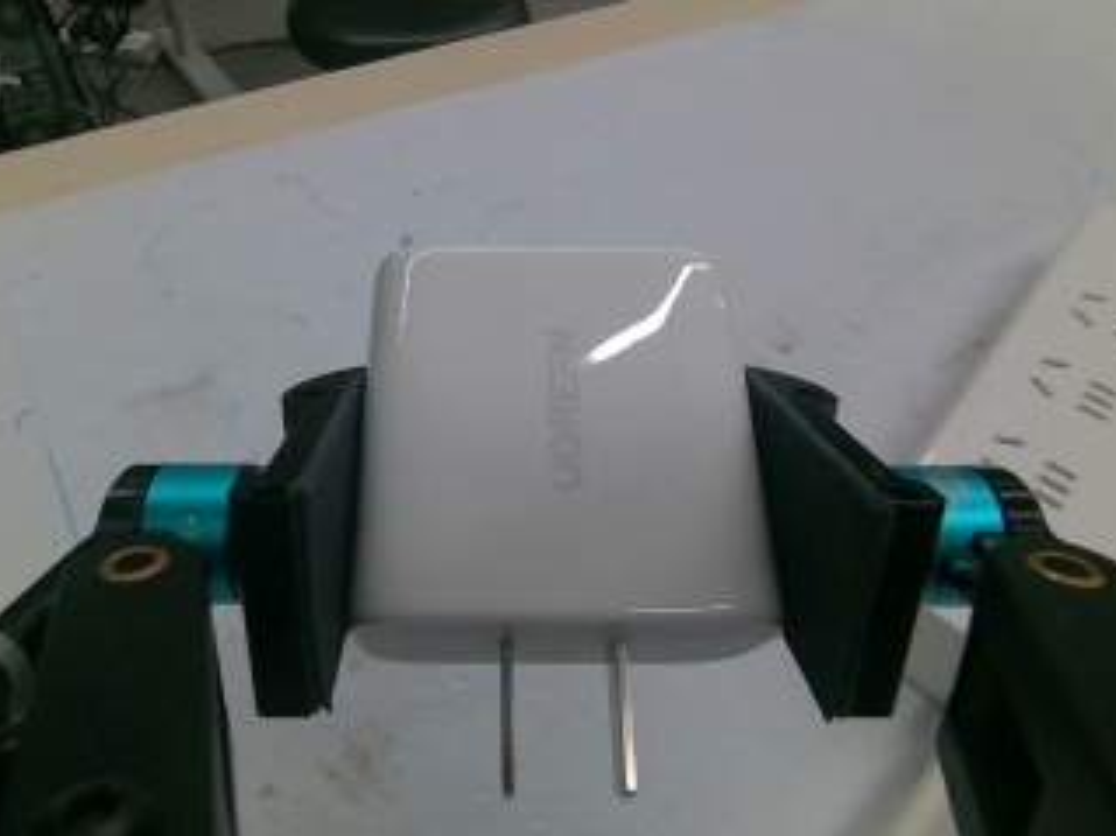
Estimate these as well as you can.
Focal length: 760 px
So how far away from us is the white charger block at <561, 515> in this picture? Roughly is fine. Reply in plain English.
Its depth is about 9 cm.

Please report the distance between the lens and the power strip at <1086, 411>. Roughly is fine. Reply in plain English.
22 cm or so.

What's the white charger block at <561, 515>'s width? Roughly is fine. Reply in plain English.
Around 5 cm, I'd say.

